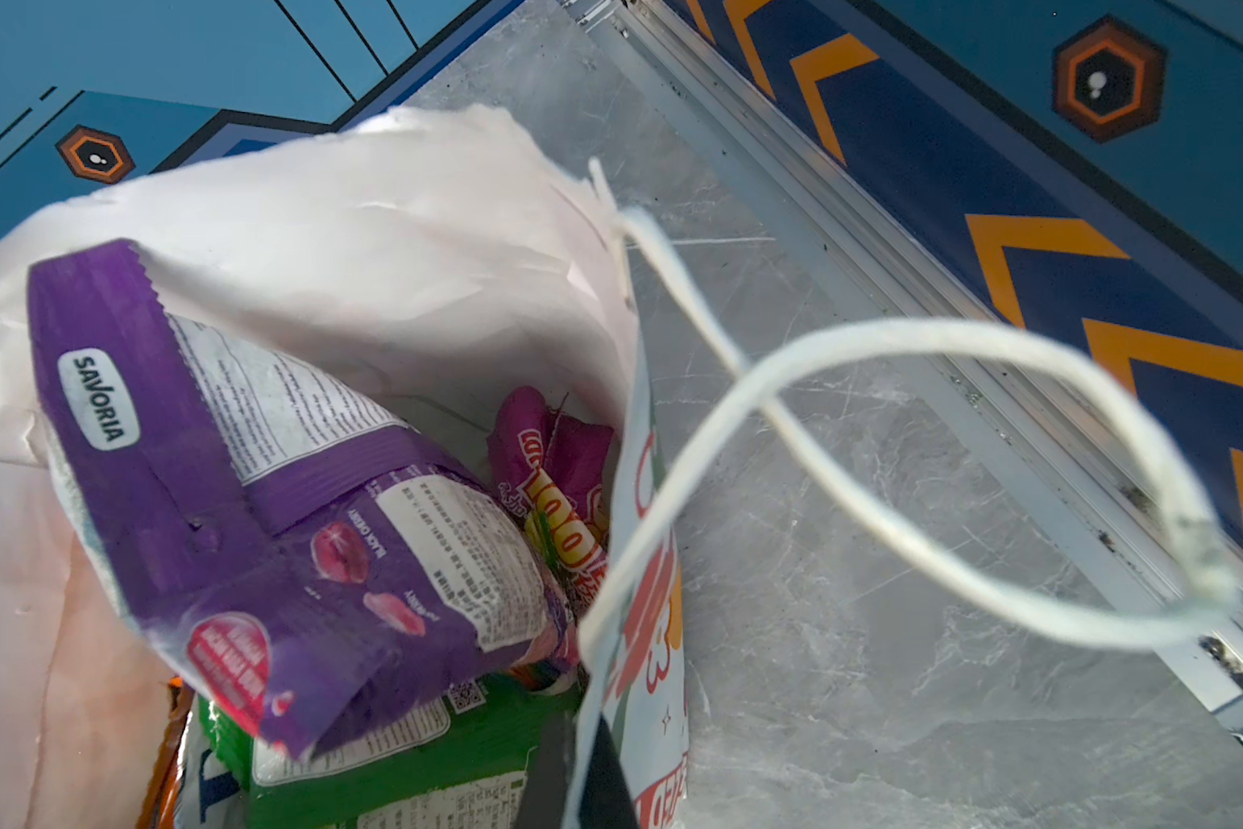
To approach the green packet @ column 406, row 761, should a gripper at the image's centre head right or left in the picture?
left
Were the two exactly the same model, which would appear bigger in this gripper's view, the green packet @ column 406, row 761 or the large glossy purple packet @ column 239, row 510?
the large glossy purple packet
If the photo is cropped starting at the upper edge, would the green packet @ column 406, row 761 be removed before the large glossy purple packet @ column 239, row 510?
no
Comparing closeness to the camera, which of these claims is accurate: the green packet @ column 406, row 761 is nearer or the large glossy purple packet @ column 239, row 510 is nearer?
the large glossy purple packet is nearer
